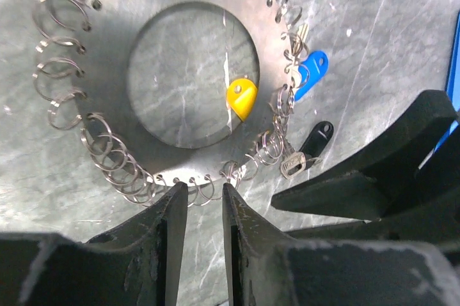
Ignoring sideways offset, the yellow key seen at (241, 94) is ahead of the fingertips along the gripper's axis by seven centimetres.
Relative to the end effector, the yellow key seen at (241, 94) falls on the right.
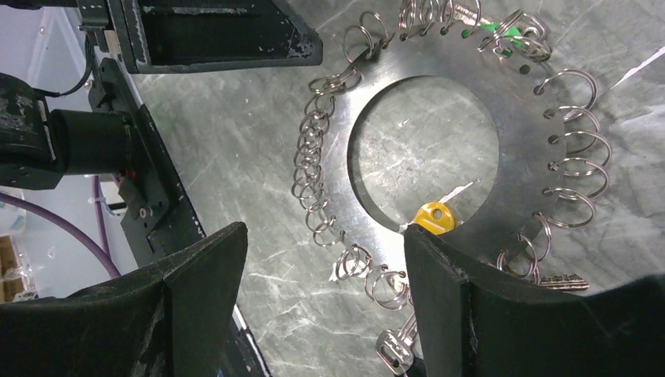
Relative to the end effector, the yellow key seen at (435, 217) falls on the right.
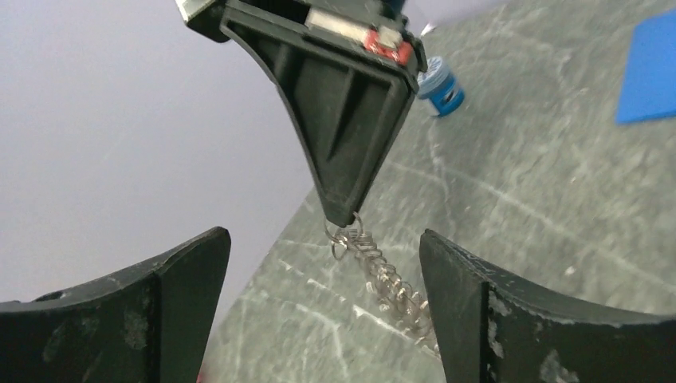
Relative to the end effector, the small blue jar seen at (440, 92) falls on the right.
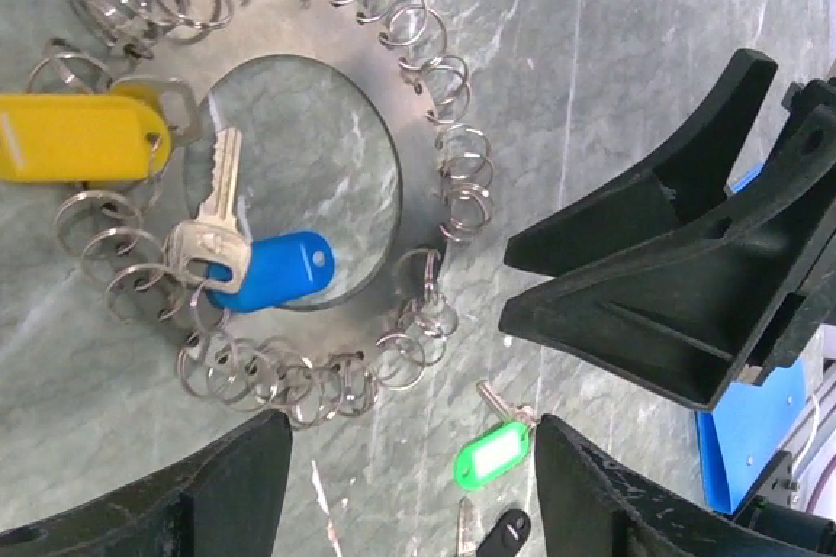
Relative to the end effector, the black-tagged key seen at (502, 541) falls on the right.
